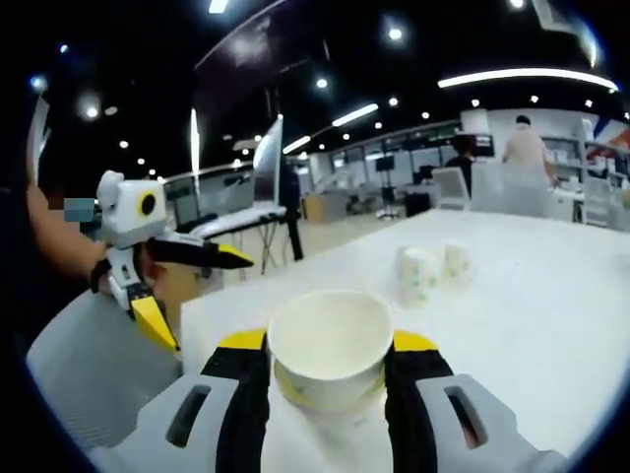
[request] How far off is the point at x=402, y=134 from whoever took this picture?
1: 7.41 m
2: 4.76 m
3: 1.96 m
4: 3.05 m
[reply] 2
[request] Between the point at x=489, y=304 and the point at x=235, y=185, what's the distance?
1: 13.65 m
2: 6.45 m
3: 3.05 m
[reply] 2
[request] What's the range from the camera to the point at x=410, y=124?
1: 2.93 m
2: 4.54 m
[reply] 2
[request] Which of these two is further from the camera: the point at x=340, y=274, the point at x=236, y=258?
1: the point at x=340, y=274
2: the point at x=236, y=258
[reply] 1
